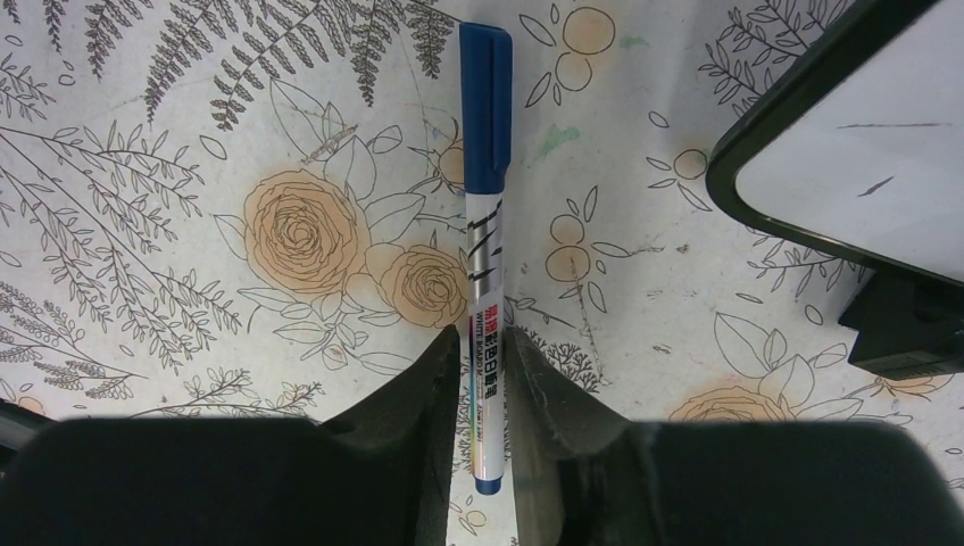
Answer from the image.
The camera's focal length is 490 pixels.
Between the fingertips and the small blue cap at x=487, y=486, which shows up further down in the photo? In the photo, the small blue cap at x=487, y=486 appears further down.
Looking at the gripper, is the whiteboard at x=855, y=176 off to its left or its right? Pretty sure it's right.
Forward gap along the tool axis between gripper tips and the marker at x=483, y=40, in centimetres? It's 3.8 cm.
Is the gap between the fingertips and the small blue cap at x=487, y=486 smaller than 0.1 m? Yes
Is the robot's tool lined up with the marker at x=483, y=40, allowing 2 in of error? No
